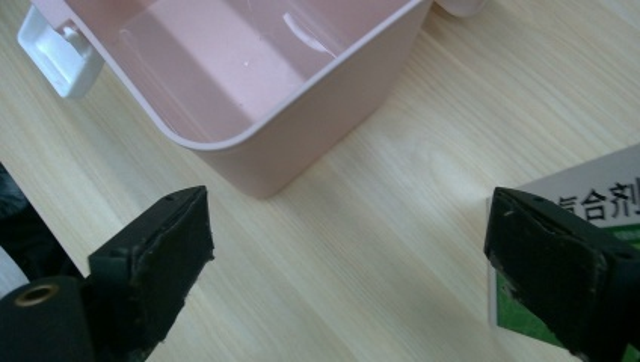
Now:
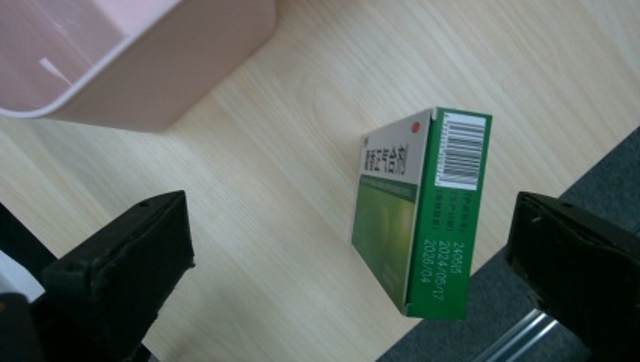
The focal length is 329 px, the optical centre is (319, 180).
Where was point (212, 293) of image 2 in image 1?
out of view
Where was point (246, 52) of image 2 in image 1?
[363, 115]
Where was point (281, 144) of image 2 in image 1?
[399, 209]
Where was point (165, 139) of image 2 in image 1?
[272, 206]
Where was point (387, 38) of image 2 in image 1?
[496, 102]
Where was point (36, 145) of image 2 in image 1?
[136, 214]
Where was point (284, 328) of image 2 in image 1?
out of view
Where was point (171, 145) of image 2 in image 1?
[279, 212]
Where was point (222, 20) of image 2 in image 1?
[377, 69]
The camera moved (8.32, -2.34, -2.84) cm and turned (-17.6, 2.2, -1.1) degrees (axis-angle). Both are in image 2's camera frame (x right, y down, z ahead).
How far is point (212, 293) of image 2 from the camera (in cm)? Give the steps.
Match in image 1: out of view, so can't triangulate
Estimated depth ≈ 28.0 cm
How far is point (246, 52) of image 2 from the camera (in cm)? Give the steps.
Match in image 1: (363, 115)
Lens distortion: small
Without the rotation = (363, 115) rotated by (17.6, -2.2, 1.1) degrees = (357, 1)
Parallax in x = 357 − 246 = 111 px
Pixels from centre = 357 − 319 = 38 px
Depth = (focal length × move right − pixels from centre × move ahead) / parallax = (329 × 8.32 − 38 × (-2.84)) / 111 = (2737.28 − (-107.92)) / 111 = 2845.2 / 111 = 25.6 cm
